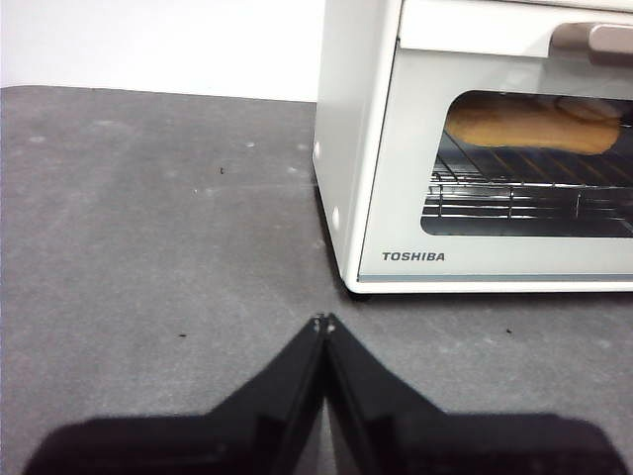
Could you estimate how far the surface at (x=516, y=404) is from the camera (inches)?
10.1 in or so.
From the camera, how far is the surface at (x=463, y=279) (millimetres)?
I'd say 292 mm.
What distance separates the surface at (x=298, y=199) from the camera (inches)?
17.1 in, roughly.
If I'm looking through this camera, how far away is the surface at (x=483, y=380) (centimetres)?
It's about 26.9 cm away.
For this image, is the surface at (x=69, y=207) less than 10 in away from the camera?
No
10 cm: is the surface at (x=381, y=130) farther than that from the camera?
Yes
